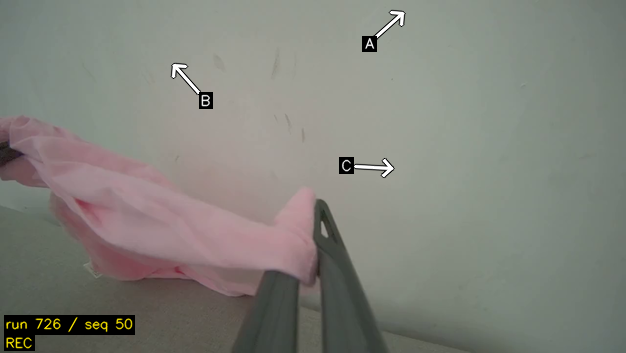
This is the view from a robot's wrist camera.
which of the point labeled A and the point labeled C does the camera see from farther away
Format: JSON {"result": "point labeled C"}
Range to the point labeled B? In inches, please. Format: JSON {"result_in": 10.2}
